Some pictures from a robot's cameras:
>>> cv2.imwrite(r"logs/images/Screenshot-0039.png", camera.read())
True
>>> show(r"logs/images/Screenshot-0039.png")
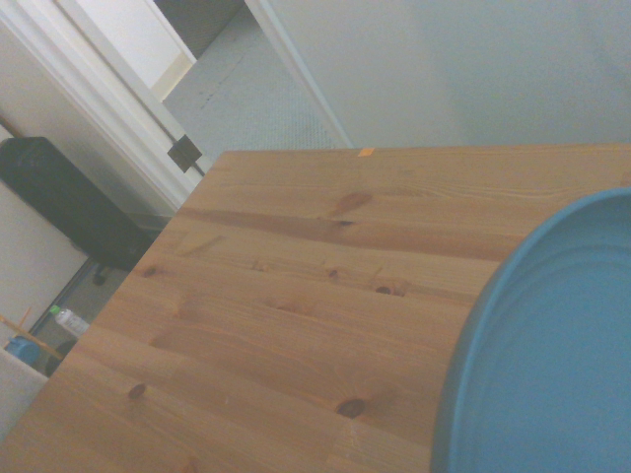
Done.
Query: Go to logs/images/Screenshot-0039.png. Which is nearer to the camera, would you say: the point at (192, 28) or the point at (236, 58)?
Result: The point at (236, 58) is the nearer one.
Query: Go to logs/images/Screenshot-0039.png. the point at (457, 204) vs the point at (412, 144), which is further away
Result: Probably the point at (412, 144).
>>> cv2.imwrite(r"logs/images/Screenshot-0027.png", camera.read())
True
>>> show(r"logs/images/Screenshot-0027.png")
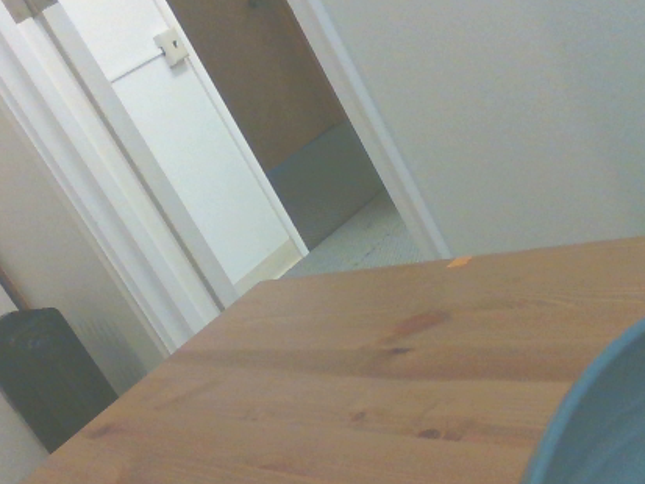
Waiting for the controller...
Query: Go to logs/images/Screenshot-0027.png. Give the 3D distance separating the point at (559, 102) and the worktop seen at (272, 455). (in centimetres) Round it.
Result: I get 57 centimetres.
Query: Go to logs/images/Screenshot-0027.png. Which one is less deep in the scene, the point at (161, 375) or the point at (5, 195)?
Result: It's the point at (161, 375).
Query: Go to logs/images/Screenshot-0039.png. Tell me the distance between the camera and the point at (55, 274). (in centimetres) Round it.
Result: I'd say 246 centimetres.
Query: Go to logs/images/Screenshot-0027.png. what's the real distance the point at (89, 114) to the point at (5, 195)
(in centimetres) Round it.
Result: Roughly 33 centimetres.
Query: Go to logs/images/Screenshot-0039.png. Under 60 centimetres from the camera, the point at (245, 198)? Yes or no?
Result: no
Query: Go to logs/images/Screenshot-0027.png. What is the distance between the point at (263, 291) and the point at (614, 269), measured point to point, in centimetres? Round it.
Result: Around 44 centimetres, point to point.
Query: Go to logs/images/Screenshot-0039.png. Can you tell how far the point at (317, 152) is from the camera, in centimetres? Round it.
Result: 88 centimetres or so.
